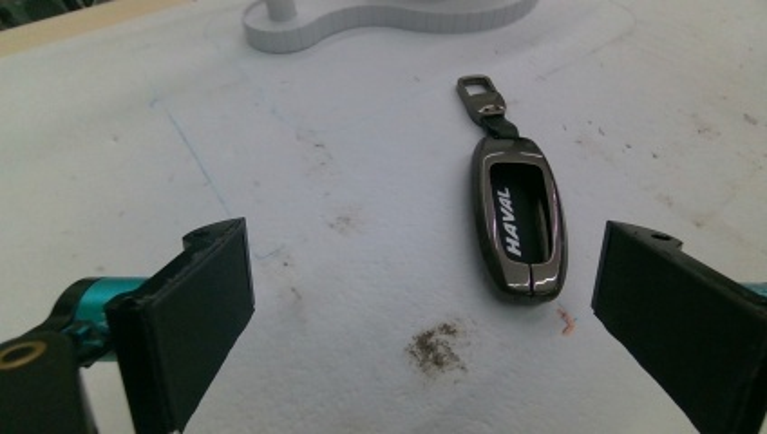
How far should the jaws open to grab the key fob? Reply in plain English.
In reality, the key fob is 0.039 m wide.
